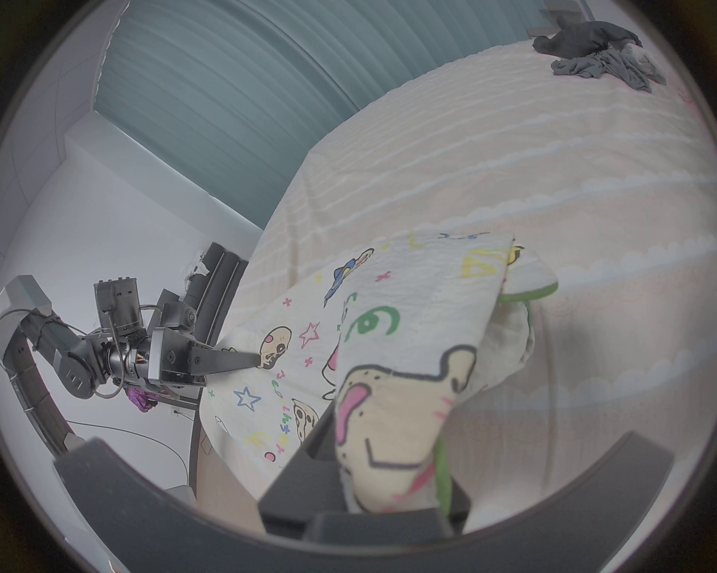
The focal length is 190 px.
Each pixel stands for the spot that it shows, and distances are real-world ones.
Q: distance between the spot at pixel (212, 271) and the spot at pixel (491, 421)?
=> 2.182 m
Is it the spot at pixel (491, 421) or the spot at pixel (218, 443) that's closer to the camera?
=> the spot at pixel (491, 421)
Which is nearer to the camera, would you say: the spot at pixel (212, 271) or the spot at pixel (363, 211)?
=> the spot at pixel (363, 211)
Find the distance between the spot at pixel (508, 417) and the spot at pixel (218, 443).
=> 0.476 m
Please tell me the depth of the spot at pixel (260, 197) as seen from the camera.
=> 1.792 m
If I'm looking through this camera, how far away is the spot at pixel (508, 417)?
=> 0.074 m
Distance of the spot at pixel (211, 316) from the lens?
=> 1.533 m
